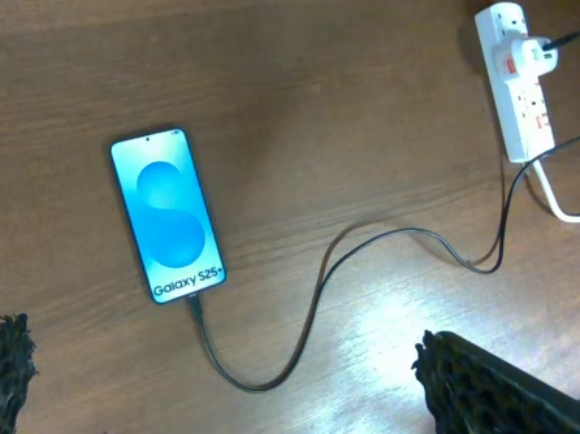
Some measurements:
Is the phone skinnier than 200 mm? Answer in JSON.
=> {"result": true}
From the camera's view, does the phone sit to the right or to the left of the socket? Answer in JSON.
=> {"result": "left"}
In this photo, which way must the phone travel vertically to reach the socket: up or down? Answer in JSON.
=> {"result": "up"}
